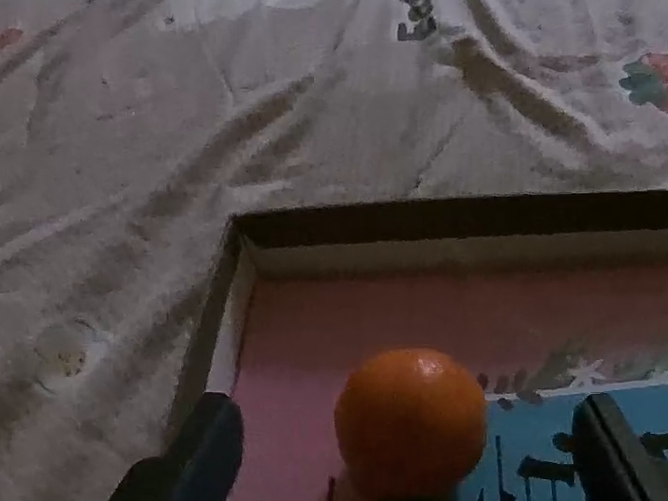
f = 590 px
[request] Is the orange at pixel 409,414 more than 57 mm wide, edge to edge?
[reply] No.
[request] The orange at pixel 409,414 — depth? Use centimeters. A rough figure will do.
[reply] 14 cm.
